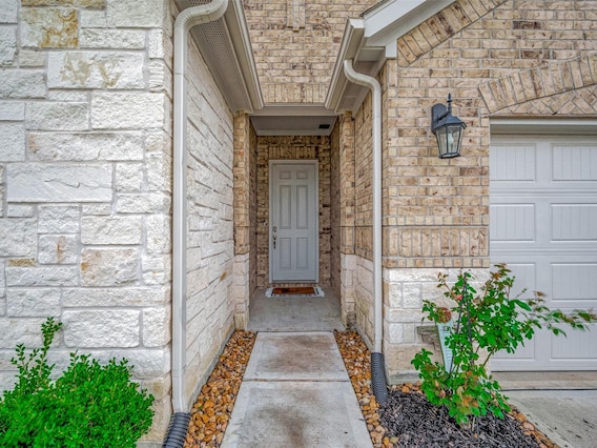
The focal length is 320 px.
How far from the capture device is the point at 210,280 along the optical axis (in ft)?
8.59

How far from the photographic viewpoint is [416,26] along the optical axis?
241 centimetres

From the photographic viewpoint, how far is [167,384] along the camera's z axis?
5.60 ft

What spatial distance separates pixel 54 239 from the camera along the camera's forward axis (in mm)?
1628

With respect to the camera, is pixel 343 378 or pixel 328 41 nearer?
pixel 343 378

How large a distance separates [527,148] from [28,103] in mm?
3404

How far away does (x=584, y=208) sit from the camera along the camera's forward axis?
8.78 ft

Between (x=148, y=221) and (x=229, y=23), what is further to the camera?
(x=229, y=23)

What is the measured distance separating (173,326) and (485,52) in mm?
2850

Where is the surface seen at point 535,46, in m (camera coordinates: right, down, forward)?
(1.76, -1.31, 2.41)

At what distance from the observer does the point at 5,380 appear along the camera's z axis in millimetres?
1630

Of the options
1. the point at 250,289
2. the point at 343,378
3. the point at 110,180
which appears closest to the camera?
the point at 110,180

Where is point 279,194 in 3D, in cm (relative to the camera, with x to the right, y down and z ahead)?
(-34, -52, 556)

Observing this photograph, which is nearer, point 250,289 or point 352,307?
point 352,307

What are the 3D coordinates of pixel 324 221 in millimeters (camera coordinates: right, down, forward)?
(443, -45, 5569)

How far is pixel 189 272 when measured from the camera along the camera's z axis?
2.05 metres

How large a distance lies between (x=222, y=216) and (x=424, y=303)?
1903 mm

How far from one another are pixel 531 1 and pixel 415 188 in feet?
5.33

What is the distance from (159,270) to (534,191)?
2.88 metres

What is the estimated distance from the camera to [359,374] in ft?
8.51

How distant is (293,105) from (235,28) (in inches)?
73.7

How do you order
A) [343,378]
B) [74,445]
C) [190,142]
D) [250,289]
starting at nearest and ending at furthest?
1. [74,445]
2. [190,142]
3. [343,378]
4. [250,289]

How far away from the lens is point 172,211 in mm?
1758
